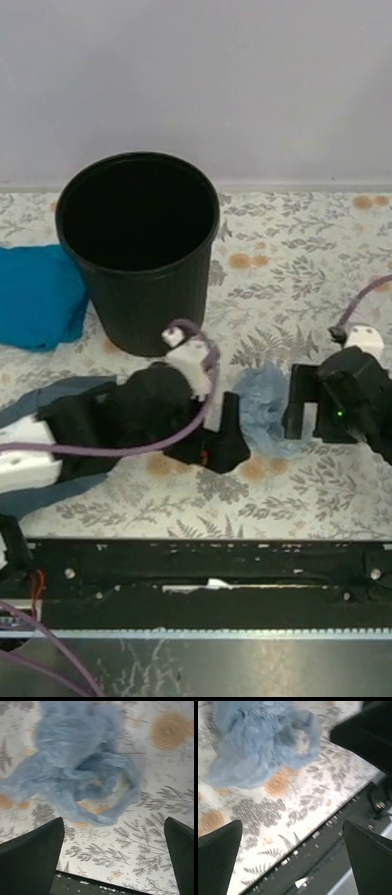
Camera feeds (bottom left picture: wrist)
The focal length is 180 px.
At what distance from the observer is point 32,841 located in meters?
0.098

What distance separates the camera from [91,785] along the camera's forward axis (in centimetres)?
21.1

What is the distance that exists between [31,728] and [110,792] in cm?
15.9

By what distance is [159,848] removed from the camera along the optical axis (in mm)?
239

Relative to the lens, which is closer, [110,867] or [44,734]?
[44,734]

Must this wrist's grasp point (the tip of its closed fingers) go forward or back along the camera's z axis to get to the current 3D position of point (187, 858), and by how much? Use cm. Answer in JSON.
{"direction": "back", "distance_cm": 5.1}

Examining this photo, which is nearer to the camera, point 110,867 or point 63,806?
point 63,806

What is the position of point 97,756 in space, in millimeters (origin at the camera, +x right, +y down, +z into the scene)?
(2, -49, 212)

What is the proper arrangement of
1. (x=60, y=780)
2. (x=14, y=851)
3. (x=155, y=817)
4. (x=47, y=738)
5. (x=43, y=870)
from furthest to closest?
(x=155, y=817), (x=60, y=780), (x=47, y=738), (x=43, y=870), (x=14, y=851)

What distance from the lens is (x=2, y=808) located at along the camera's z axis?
32.9 cm

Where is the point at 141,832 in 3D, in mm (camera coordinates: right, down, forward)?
(64, 49, 244)

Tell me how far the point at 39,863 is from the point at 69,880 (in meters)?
0.227

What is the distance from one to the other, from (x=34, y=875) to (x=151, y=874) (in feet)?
0.665

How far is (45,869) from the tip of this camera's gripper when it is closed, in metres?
0.064

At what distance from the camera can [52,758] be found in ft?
0.569

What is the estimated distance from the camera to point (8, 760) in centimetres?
30.4

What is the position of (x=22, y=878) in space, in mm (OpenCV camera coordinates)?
(-36, 39, 87)

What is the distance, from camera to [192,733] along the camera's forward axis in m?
0.199

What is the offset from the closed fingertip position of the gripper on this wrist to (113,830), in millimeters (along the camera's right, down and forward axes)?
(10, 29, 111)

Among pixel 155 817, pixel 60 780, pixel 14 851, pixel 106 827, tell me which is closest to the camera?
pixel 14 851

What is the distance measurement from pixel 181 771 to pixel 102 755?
0.331 ft

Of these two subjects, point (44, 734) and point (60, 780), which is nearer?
point (44, 734)

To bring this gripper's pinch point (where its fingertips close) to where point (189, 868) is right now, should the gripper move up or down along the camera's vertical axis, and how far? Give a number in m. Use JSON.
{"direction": "down", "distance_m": 0.020}

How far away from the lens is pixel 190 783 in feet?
0.684

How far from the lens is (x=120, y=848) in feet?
0.853

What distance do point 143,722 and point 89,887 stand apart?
26.7cm

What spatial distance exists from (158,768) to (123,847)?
0.126 metres
